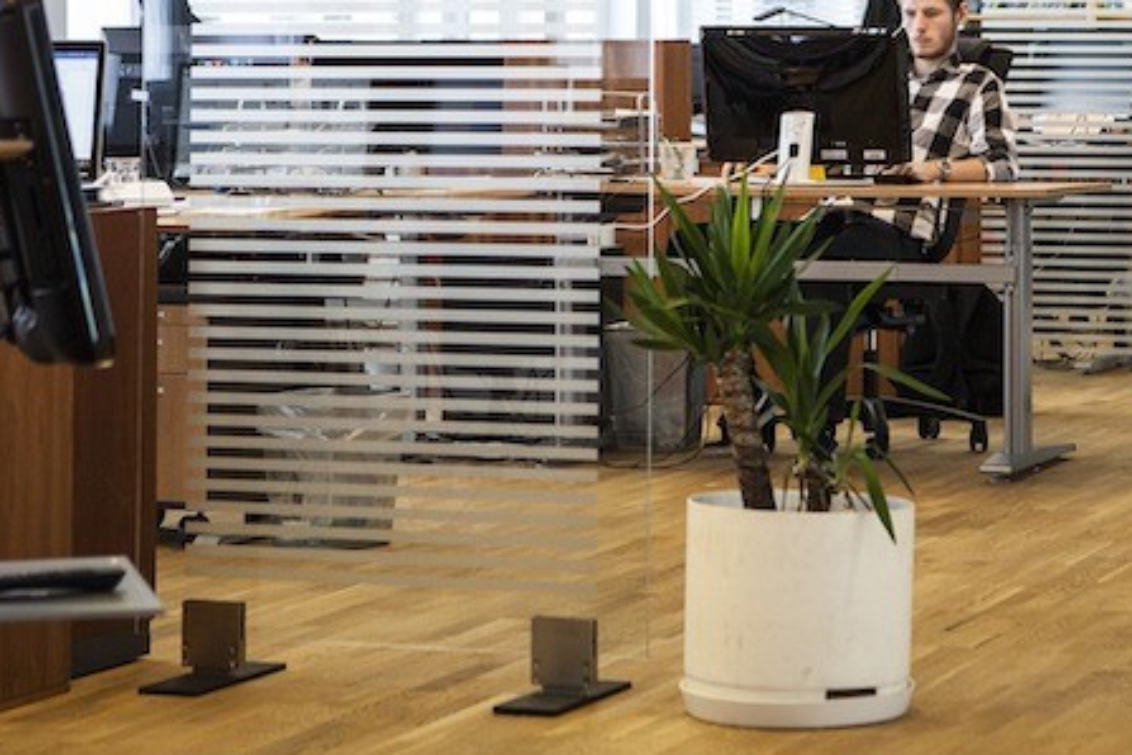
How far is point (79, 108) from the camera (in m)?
6.980
